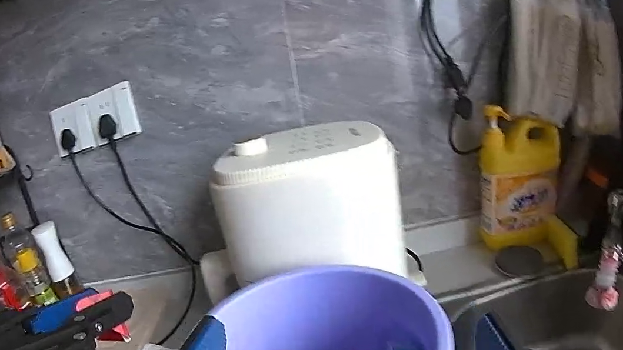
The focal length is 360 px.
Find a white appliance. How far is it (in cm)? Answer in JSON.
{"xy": [314, 195], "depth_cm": 32.9}
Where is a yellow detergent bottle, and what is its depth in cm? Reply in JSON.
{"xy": [520, 160], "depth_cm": 50.9}
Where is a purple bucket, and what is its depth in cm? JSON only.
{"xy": [337, 314], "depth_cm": 32.8}
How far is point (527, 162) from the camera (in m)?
0.511
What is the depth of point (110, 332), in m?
0.185
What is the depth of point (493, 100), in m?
0.536
